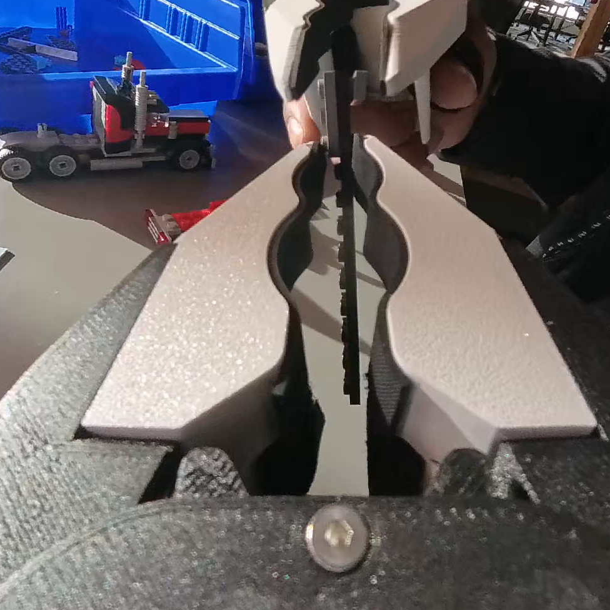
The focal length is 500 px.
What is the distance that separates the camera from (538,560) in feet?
0.177

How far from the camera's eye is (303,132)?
0.736ft

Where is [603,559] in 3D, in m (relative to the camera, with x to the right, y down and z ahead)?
(0.029, 0.023, 0.053)

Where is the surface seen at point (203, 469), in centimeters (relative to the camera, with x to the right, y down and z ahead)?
(-1.1, 1.8, 6.6)

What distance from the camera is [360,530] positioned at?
0.058 m

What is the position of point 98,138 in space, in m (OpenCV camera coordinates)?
(-0.135, -0.114, 0.326)

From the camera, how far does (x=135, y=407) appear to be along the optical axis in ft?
0.238

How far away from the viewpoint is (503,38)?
0.931 ft

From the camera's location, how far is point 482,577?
0.175 ft

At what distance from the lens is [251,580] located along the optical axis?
0.055 m

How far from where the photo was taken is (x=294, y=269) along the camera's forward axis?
4.29 inches

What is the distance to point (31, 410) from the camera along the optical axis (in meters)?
0.074
